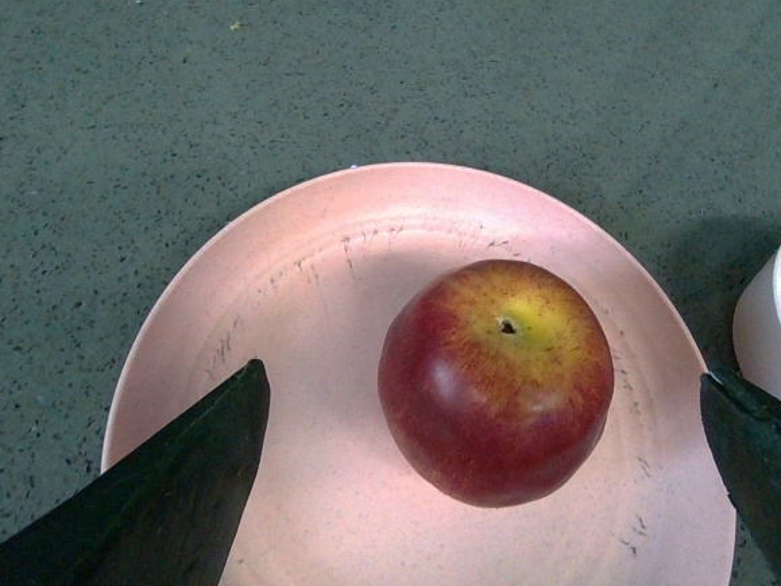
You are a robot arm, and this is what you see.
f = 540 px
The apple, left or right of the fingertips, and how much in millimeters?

10 millimetres to the right, approximately.

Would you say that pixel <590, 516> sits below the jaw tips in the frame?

Yes.

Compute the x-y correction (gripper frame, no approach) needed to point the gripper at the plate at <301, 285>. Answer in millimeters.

Go 65 millimetres to the left and 53 millimetres down.

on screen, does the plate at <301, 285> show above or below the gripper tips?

The plate at <301, 285> appears above the gripper tips in the camera image.

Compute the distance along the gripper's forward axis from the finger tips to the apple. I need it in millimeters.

Approximately 41 millimetres.

